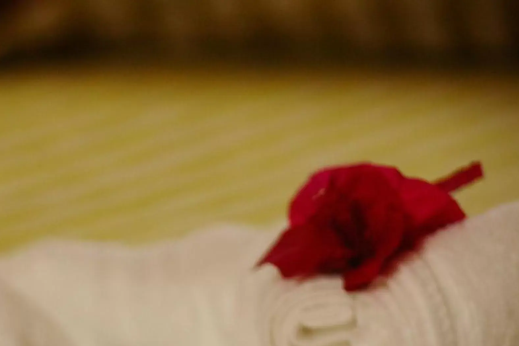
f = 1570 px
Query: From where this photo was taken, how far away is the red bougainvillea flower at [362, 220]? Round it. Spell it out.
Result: Forty-three centimetres
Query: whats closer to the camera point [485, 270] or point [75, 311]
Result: Point [485, 270]
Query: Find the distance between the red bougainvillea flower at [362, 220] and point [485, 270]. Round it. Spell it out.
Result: Four centimetres
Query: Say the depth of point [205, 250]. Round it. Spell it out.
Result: Fifty-one centimetres
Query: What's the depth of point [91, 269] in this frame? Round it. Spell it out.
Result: Fifty-three centimetres
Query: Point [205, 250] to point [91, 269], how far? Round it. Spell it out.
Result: Four centimetres
